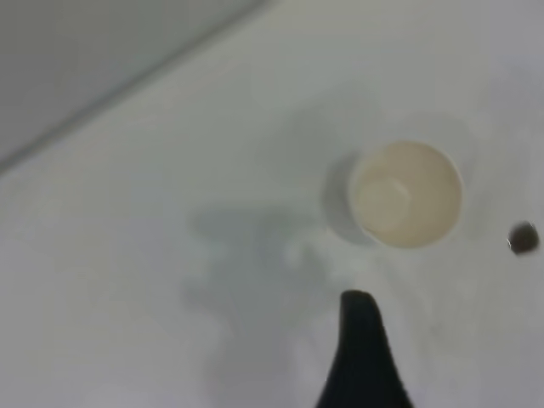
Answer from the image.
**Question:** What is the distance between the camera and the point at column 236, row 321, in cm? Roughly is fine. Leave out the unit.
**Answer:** 54

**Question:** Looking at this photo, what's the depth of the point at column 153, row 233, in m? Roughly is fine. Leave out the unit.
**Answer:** 0.54

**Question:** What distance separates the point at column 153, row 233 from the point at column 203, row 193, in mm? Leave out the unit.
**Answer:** 67

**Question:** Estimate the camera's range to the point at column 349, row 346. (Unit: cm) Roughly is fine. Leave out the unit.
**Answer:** 10

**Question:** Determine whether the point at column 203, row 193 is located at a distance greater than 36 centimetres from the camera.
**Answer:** yes

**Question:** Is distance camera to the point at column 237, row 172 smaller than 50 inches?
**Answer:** yes

